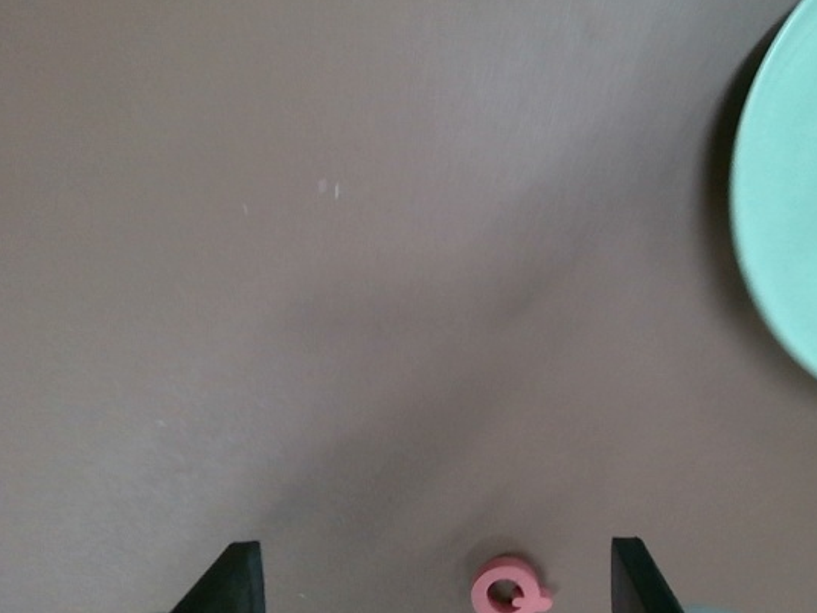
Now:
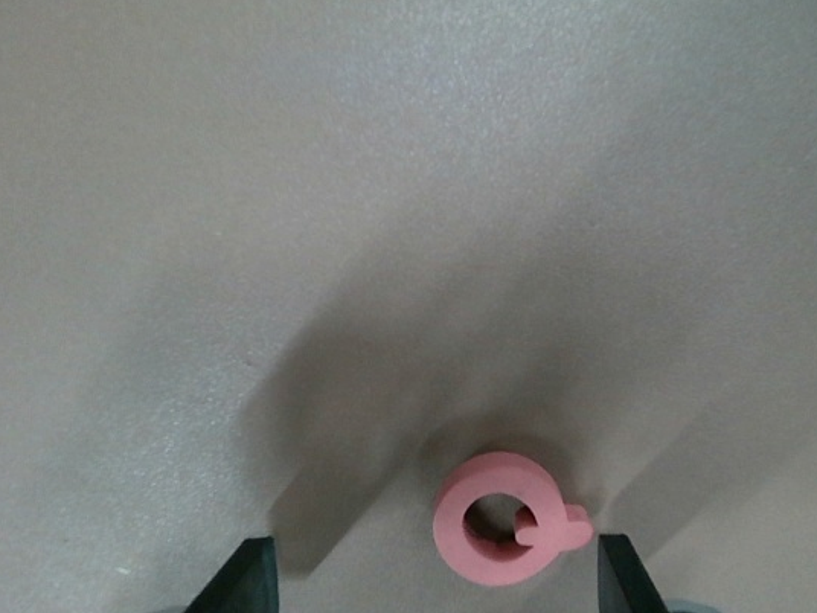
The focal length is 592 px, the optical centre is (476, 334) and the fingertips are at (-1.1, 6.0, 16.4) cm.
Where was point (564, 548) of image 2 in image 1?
[537, 610]
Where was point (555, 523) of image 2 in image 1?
[533, 597]
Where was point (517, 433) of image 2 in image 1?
[518, 549]
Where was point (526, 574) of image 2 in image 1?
out of view
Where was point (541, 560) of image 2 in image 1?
out of view
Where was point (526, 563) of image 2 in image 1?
out of view
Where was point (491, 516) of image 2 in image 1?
[500, 589]
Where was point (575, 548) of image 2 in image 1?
[542, 611]
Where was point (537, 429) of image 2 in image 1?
[529, 547]
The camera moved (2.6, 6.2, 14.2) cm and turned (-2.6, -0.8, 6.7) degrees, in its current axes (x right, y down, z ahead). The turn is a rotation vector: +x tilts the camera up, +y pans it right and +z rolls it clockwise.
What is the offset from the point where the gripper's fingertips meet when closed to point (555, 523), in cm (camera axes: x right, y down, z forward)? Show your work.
In image 1: (533, 597)
Lens distortion: small
With the camera's turn undone = (533, 597) rotated by (2.6, 0.8, -6.7) degrees = (568, 557)
Disparity in y = 557 − 523 = 34 px
Pixels from centre = 557 − 334 = 223 px
Depth = (focal length × move down − pixels from centre × move ahead) ÷ disparity = (592 × 6.2 − 223 × 14.2) ÷ 34 = (3670.4 − 3166.6) ÷ 34 = 503.8 ÷ 34 = 14.8 cm
Right of the camera = (x − centre x) × depth ÷ focal length = (555 − 476) × 14.8 ÷ 592 = 2.0 cm
Down from the camera = (y − centre y) × depth ÷ focal length = (523 − 334) × 14.8 ÷ 592 = 4.7 cm
From the fingertips = (right, down, depth) − fingertips = (2.0, 4.7, 14.8) − (-1.1, 6.0, 16.4) = (3.1, -1.3, -1.6) cm
Between the fingers? maybe
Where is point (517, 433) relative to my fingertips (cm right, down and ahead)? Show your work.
In image 1: (518, 549)
Lens distortion: small
With the camera's turn undone = (518, 549) rotated by (2.6, 0.8, -6.7) degrees = (549, 513)
Disparity in y = 513 − 433 = 80 px
Pixels from centre = 513 − 334 = 179 px
Depth = (focal length × move down − pixels from centre × move ahead) ÷ disparity = (592 × 6.2 − 179 × 14.2) ÷ 80 = (3670.4 − 2541.8) ÷ 80 = 1128.6 ÷ 80 = 14.1 cm
Right of the camera = (x − centre x) × depth ÷ focal length = (517 − 476) × 14.1 ÷ 592 = 1.0 cm
Down from the camera = (y − centre y) × depth ÷ focal length = (433 − 334) × 14.1 ÷ 592 = 2.4 cm
From the fingertips = (right, down, depth) − fingertips = (1.0, 2.4, 14.1) − (-1.1, 6.0, 16.4) = (2.1, -3.6, -2.3) cm
Between the fingers? no
